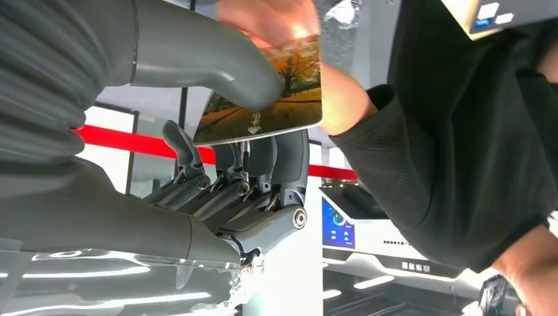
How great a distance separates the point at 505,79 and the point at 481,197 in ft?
0.69

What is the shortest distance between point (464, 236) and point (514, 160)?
15.7cm

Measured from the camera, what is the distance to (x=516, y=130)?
48.8 centimetres

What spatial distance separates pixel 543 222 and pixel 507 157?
0.12 meters

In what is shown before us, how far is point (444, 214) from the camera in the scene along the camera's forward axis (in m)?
0.46

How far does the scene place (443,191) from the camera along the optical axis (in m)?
0.46

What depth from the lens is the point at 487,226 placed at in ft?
1.53

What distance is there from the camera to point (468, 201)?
0.46 meters

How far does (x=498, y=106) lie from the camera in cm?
48.1

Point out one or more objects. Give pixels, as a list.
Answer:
- card (289,109)

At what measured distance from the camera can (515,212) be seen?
469mm

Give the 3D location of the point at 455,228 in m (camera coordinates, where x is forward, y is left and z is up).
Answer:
(0.466, -0.295, -0.111)

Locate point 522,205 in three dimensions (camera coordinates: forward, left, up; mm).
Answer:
(469, -409, -72)

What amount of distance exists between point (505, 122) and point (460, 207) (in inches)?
6.67

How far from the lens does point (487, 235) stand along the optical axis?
468mm
